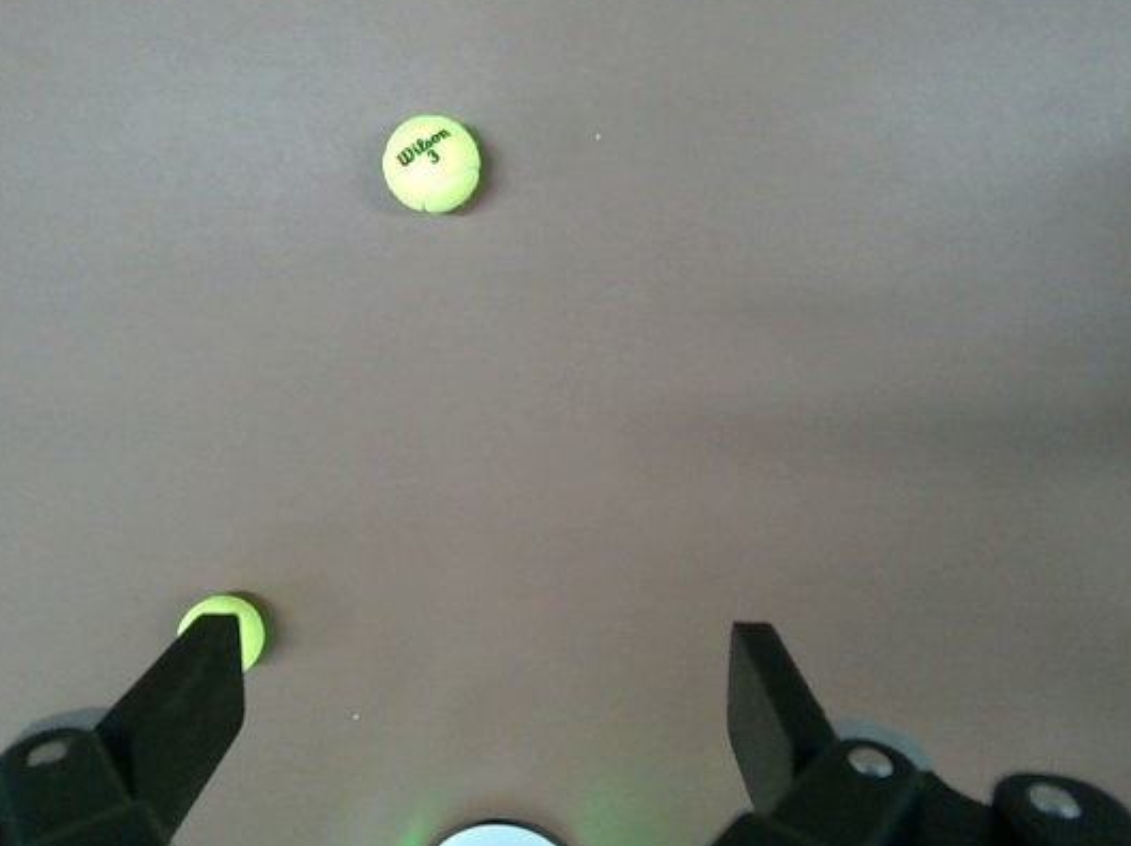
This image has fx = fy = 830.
To fit around the ball at (430, 165), the fingers should spread 6.7 cm.
